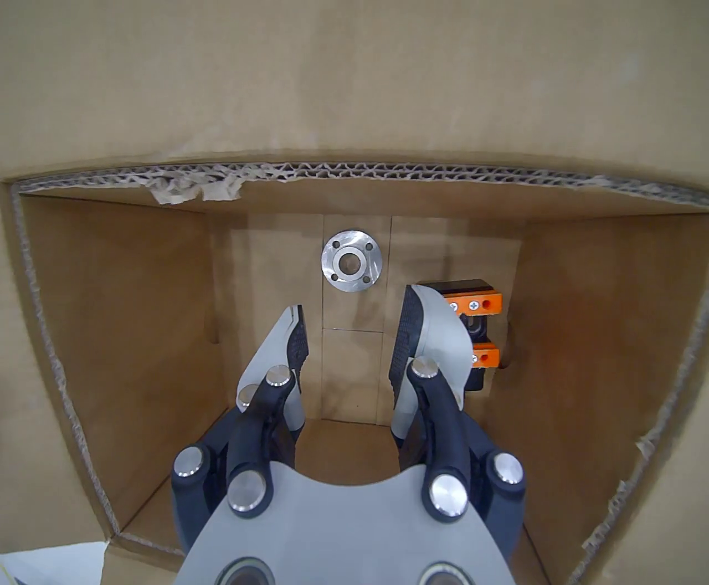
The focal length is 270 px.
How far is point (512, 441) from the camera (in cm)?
23.2
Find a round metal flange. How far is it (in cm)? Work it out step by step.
Location: (350, 261)
Opposite edges: (321, 260), (382, 260)
Span in pixels = 382 - 321 = 61 px
Physical span ≈ 5.7 cm
Depth = focal length × physical span / span in pixels = 270 × 5.7 / 61 = 25.2 cm
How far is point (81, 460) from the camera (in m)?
0.16
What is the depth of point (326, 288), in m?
0.27
